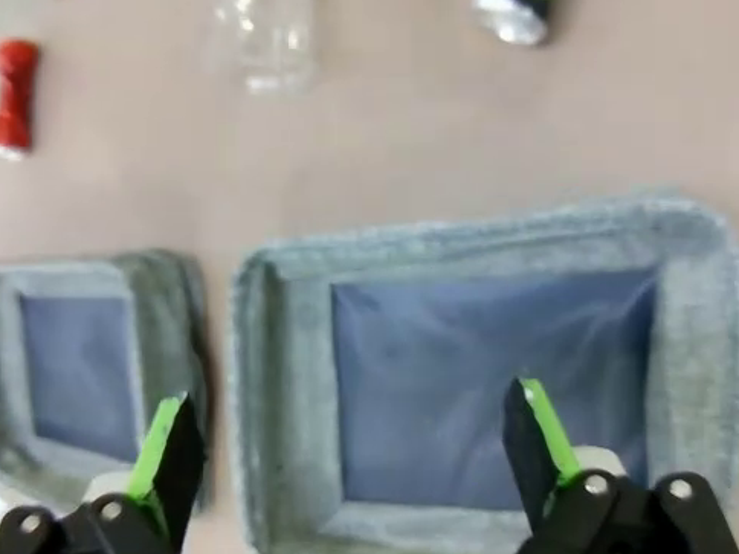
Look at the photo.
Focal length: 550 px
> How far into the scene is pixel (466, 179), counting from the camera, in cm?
It's 34.7 centimetres away.
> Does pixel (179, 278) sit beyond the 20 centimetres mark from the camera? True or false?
True.
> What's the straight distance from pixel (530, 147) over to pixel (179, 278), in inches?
It's about 10.6 inches.
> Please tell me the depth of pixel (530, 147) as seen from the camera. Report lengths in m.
It's roughly 0.332 metres from the lens.
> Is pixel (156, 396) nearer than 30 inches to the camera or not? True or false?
True.
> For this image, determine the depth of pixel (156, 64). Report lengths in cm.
Somewhere near 43.7 centimetres.
